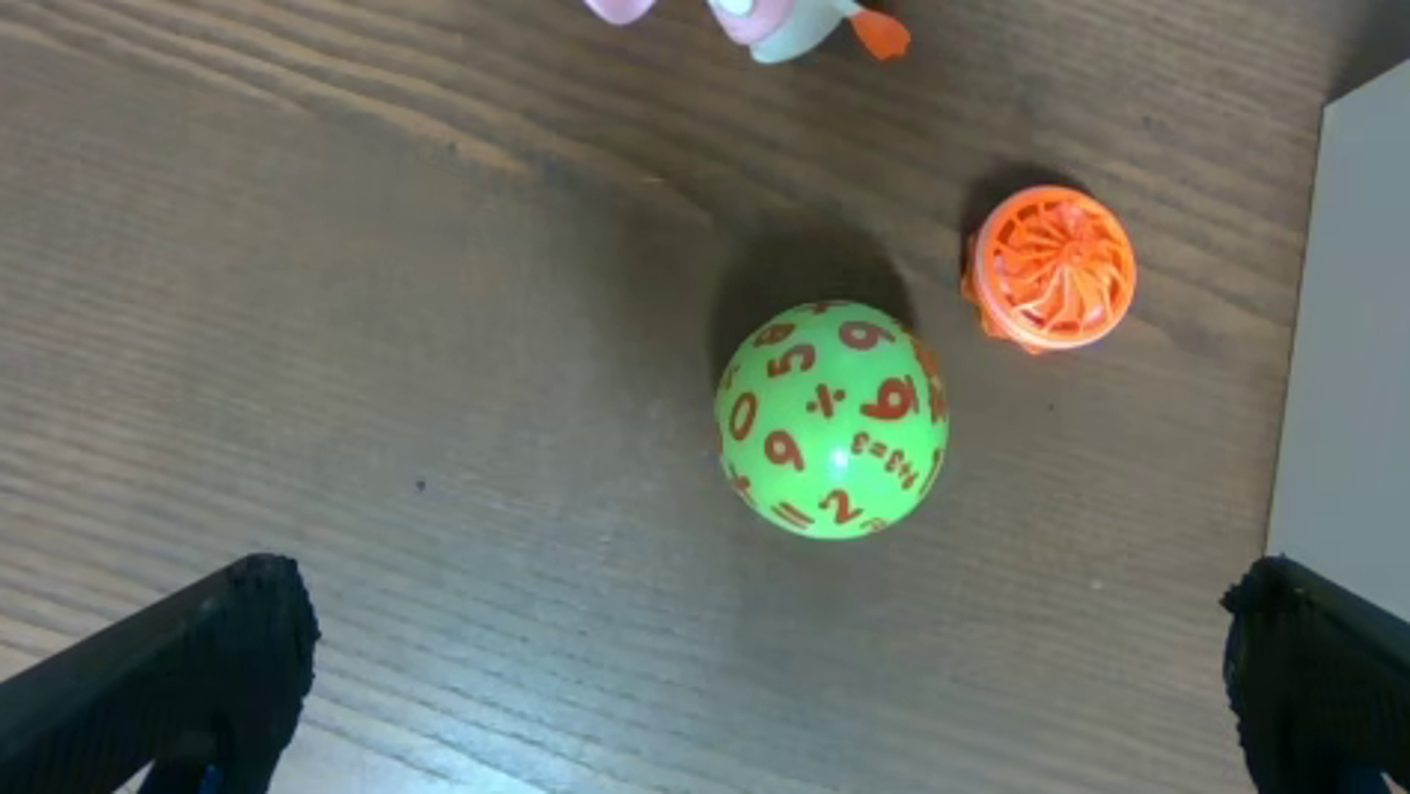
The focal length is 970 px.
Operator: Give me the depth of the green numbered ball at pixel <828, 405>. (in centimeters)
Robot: 25 cm
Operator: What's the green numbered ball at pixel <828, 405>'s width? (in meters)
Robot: 0.06 m
